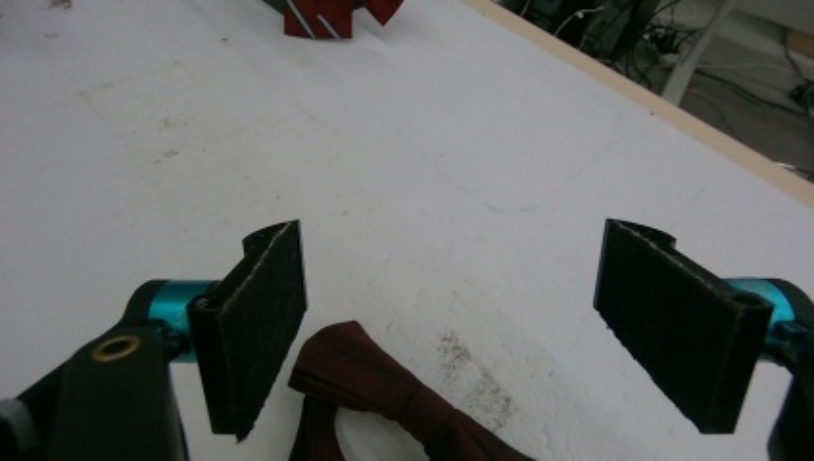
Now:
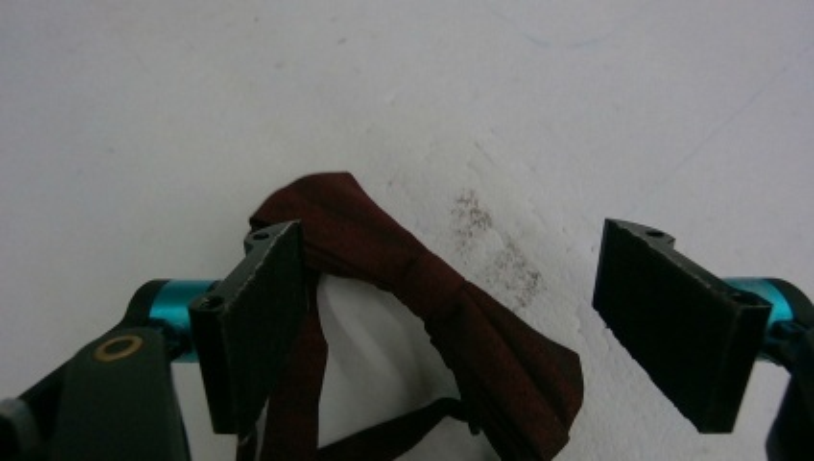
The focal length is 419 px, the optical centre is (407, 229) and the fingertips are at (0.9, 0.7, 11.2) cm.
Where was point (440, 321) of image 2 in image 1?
[436, 444]
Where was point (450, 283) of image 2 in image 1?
[442, 411]
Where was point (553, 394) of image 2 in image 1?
out of view
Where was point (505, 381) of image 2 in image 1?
out of view
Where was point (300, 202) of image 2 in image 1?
[326, 352]
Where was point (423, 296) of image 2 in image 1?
[421, 423]
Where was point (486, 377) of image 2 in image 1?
out of view
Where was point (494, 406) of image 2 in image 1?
out of view
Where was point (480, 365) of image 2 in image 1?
out of view
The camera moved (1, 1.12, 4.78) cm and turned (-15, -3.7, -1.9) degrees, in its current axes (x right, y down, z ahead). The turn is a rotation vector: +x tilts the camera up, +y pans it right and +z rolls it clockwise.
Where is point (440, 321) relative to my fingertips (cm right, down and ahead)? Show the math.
In image 1: (436, 444)
Lens distortion: small
With the camera's turn undone = (436, 444) rotated by (15, 3.7, 1.9) degrees = (455, 321)
Disparity in x = 455 - 440 = 15 px
Pixels from centre = 455 - 407 = 48 px
Depth = (focal length * move right - pixels from centre * move ahead) / disparity = (419 * 1 - 48 * 4.78) / 15 = (419 - 229.44) / 15 = 189.56 / 15 = 12.6 cm
Right of the camera = (x - centre x) * depth / focal length = (440 - 407) * 12.6 / 419 = 1.0 cm
Down from the camera = (y - centre y) * depth / focal length = (321 - 229) * 12.6 / 419 = 2.8 cm
From the fingertips = (right, down, depth) - fingertips = (1.0, 2.8, 12.6) - (0.9, 0.7, 11.2) = (0.1, 2.1, 1.4) cm
If I closed now, would that point be between the fingertips? no
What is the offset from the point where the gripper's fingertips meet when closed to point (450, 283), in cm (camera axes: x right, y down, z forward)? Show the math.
In image 1: (442, 411)
Lens distortion: small
With the camera's turn undone = (442, 411) rotated by (15, 3.7, 1.9) degrees = (462, 294)
Disparity in x = 462 - 450 = 12 px
Pixels from centre = 462 - 407 = 55 px
Depth = (focal length * move right - pixels from centre * move ahead) / disparity = (419 * 1 - 55 * 4.78) / 12 = (419 - 262.9) / 12 = 156.1 / 12 = 13.0 cm
Right of the camera = (x - centre x) * depth / focal length = (450 - 407) * 13.0 / 419 = 1.3 cm
Down from the camera = (y - centre y) * depth / focal length = (283 - 229) * 13.0 / 419 = 1.7 cm
From the fingertips = (right, down, depth) - fingertips = (1.3, 1.7, 13.0) - (0.9, 0.7, 11.2) = (0.4, 1.0, 1.8) cm
If I closed now, would that point be between the fingertips? maybe
